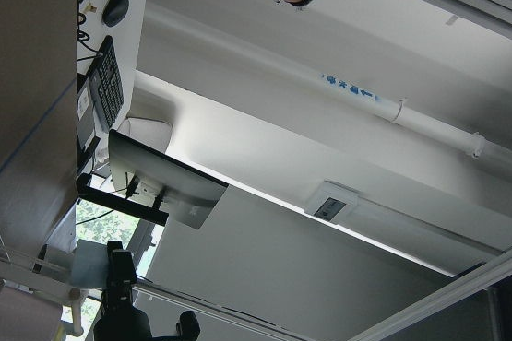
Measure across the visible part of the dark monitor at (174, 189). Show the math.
Physical span ≈ 31.2 cm
Endpoints: (109, 158), (213, 208)
Span in pixels = √((213 - 109)² + (208 - 158)²) = 115 px
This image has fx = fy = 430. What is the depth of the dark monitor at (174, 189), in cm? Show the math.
Distance from the camera = focal length · physical span / span in pixels = 430 · 31.2 / 115 = 116.7 cm
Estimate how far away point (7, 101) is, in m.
0.56
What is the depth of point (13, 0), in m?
0.49
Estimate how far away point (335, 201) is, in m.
2.70
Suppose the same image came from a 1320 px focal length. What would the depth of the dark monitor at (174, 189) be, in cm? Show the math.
Distance from the camera = focal length · physical span / span in pixels = 1320 · 31.2 / 115 = 358.1 cm
